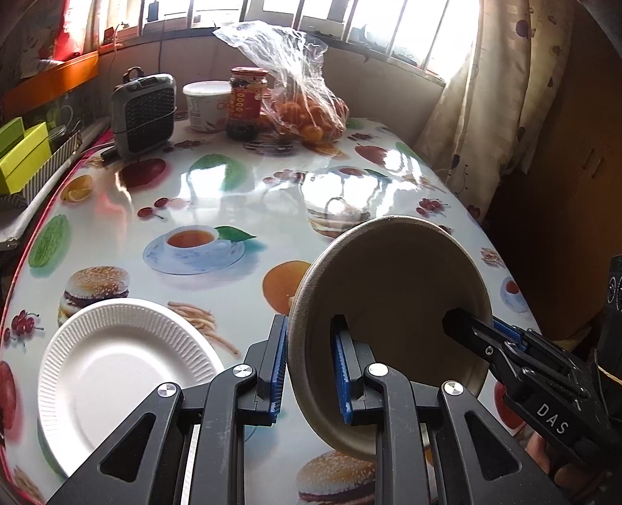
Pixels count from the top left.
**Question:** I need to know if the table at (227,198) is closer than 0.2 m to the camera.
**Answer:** No.

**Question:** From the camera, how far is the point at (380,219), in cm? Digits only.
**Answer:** 12.1

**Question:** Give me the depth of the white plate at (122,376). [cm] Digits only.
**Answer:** 13.9

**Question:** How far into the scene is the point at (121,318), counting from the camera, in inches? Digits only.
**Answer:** 6.3

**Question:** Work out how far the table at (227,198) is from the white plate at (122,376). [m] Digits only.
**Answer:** 0.235

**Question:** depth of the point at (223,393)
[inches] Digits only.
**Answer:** 2.6

